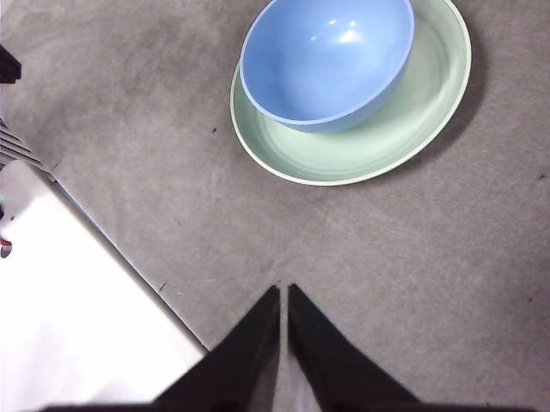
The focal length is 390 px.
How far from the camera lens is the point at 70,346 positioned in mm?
370

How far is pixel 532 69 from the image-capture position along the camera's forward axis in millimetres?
290

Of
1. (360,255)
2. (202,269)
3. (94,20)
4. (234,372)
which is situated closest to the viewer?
(234,372)

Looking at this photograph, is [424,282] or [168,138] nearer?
[424,282]

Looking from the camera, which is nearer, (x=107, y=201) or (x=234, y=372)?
(x=234, y=372)

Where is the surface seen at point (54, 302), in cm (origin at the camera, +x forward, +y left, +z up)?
(39.3, 23.0, -9.9)

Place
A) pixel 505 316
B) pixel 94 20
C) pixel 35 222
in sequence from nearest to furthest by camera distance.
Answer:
pixel 505 316, pixel 35 222, pixel 94 20

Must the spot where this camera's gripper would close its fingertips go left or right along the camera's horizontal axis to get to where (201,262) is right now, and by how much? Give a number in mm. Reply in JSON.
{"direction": "left", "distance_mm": 73}

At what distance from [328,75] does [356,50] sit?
3.1 centimetres

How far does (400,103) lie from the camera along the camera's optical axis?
31.9cm

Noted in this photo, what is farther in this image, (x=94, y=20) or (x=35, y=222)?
(x=94, y=20)

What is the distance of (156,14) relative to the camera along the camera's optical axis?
0.475 m

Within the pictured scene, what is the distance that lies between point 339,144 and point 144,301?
224 mm

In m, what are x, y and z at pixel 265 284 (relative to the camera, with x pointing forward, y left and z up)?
(0.318, 0.013, -0.066)

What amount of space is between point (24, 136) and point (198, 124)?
264 mm

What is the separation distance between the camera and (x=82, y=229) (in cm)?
40.9

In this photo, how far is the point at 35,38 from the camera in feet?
1.842

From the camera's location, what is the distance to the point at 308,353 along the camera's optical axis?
0.268 ft

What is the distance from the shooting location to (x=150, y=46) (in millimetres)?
461

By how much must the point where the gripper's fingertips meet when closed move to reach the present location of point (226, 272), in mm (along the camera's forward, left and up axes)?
(212, 49, -29)

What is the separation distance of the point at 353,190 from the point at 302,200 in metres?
0.044

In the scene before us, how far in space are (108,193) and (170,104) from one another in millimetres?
116

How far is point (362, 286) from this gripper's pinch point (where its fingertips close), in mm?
179

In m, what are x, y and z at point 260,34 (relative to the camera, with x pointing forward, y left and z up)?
(0.330, 0.018, 0.145)

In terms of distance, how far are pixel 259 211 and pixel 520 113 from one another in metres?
0.215

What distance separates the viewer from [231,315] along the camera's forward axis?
1.054 ft

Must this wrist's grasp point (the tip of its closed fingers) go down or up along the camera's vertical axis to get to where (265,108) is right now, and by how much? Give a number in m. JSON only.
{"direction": "up", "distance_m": 0.107}
